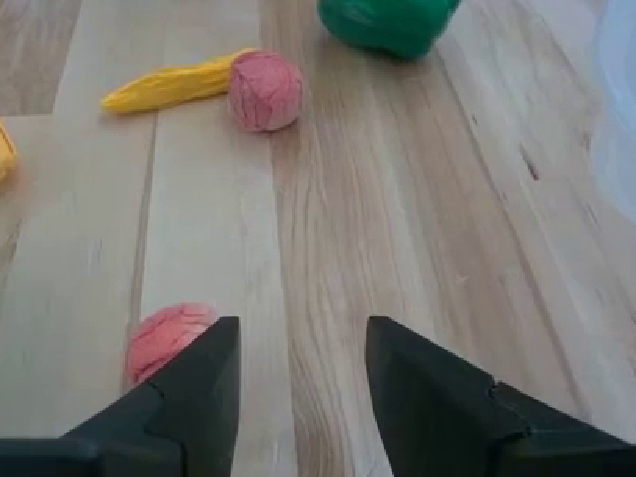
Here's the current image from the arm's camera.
Of the spot at (478, 175) and the spot at (2, 174), the one farther from the camera is the spot at (478, 175).
Between the spot at (3, 138) and the spot at (97, 398), the nearer to the camera turns out to be the spot at (97, 398).
Measured from the camera, the spot at (75, 139) is 187 millimeters away.
From where the picture was taken, the spot at (371, 294) is about 160 millimeters away.
